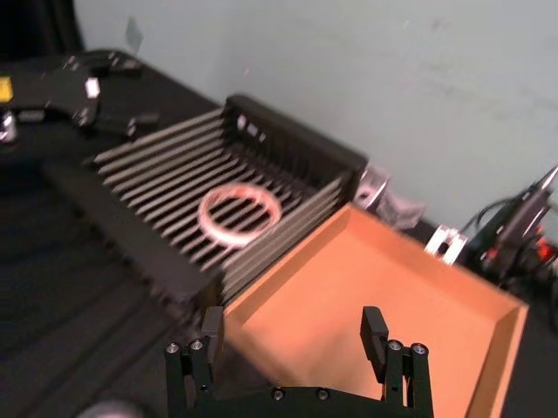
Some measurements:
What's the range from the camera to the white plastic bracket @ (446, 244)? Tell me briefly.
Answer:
The white plastic bracket @ (446, 244) lies at roughly 16.1 in from the camera.
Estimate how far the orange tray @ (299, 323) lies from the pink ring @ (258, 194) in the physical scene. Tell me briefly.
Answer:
The distance from the pink ring @ (258, 194) to the orange tray @ (299, 323) is 6.5 in.
